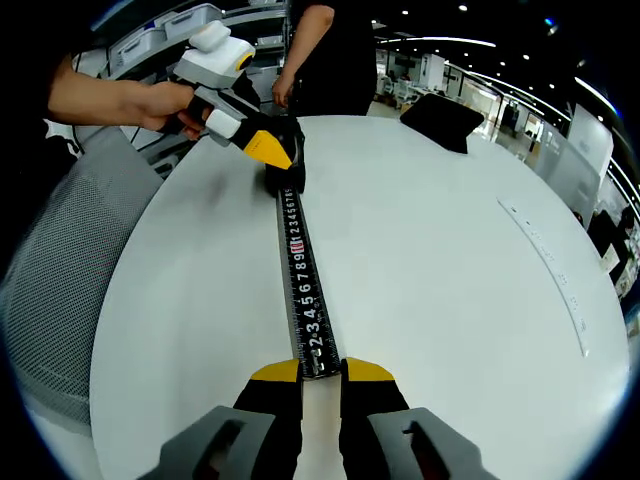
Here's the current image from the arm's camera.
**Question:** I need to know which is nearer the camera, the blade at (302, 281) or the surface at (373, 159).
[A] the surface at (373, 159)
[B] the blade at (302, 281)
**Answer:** B

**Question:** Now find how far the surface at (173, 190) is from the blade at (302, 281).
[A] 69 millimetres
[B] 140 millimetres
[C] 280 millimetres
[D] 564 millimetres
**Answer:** C

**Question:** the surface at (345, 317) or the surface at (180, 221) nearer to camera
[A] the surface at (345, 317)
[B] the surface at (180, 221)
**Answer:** A

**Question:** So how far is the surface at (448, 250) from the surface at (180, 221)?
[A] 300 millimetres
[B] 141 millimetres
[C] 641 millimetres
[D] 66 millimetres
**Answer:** A

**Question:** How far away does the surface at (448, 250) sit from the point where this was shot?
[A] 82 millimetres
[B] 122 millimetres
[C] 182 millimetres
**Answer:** C

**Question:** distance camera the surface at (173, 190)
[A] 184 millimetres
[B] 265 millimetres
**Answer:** B

